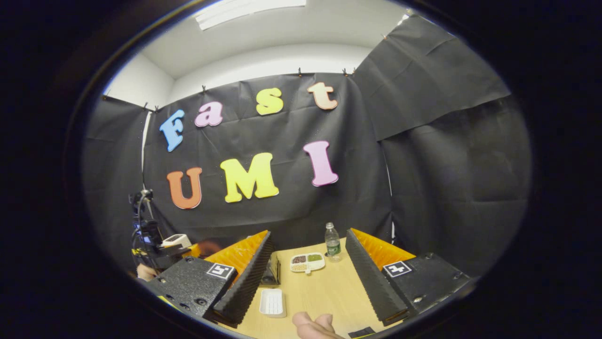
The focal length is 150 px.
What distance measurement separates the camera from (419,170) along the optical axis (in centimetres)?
58.7

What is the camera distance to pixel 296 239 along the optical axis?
2.699ft

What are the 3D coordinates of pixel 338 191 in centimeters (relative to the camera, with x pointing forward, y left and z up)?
(86.4, -20.9, -12.2)

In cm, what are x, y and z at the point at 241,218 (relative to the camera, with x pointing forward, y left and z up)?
(80.1, 36.0, -30.5)

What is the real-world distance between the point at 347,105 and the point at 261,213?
3.091 feet

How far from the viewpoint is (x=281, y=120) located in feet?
2.88

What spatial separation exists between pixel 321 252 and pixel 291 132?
0.78m

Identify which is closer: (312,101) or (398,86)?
(398,86)

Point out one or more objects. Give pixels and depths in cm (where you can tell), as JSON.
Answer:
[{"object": "compartment dish", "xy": [307, 262], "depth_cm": 57.1}, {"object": "small white tray", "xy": [273, 302]}, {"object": "wooden table", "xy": [320, 292]}]

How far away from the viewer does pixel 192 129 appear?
0.81 meters

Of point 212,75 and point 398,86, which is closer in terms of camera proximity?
point 398,86

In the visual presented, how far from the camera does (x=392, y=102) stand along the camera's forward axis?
0.65 metres

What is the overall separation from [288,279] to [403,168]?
0.84 metres

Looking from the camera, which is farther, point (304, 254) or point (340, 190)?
point (340, 190)

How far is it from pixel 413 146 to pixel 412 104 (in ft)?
0.81

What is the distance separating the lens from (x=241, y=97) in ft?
2.81

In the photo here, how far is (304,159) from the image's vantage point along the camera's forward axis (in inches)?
34.09

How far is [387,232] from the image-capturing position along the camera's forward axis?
864 millimetres
